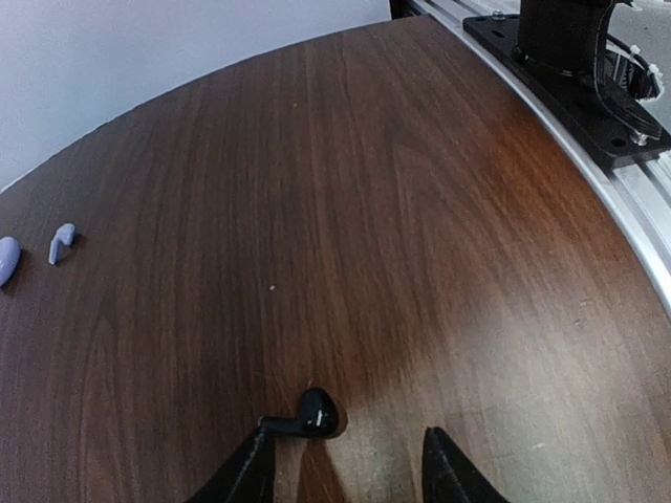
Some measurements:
Query: Two claims: the white stemmed earbud @ (60, 239) is to the left of the black earbud @ (309, 414), or the white stemmed earbud @ (60, 239) is to the right of the black earbud @ (309, 414), from the camera's view. Which direction appears in the true claim: right or left?
Result: left
Query: Would the black earbud @ (309, 414) need a longer hook than the white stemmed earbud @ (60, 239) to pull it in to the camera?
Result: no
Query: Which way should I push the white stemmed earbud @ (60, 239) to get it closer to the black earbud @ (309, 414): left or right, from the camera's view?
Result: right
Query: Viewed upside down, would the black earbud @ (309, 414) look lower in the photo than the white stemmed earbud @ (60, 239)?
Result: no
